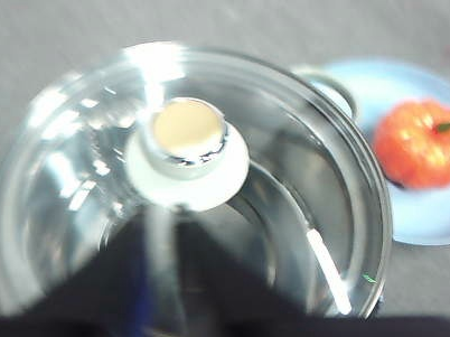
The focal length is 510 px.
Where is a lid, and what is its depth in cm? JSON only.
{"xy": [301, 211], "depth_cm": 35.0}
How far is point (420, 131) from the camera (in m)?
0.423
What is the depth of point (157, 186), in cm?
27.3
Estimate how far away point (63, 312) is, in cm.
7.9
